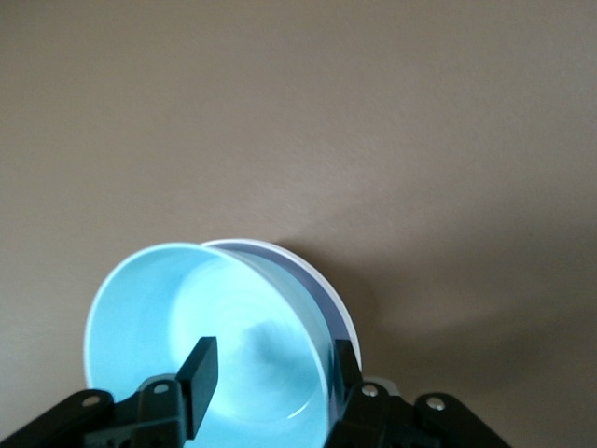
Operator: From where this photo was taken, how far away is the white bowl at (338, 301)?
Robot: 18.9 centimetres
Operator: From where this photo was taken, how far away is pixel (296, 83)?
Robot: 22.1 centimetres
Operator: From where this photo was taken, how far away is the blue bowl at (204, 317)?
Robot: 19.5 centimetres
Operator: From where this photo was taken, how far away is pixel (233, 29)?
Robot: 23.2 centimetres
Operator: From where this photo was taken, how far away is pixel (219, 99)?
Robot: 23.3 centimetres
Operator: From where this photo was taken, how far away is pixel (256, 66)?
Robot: 22.7 centimetres
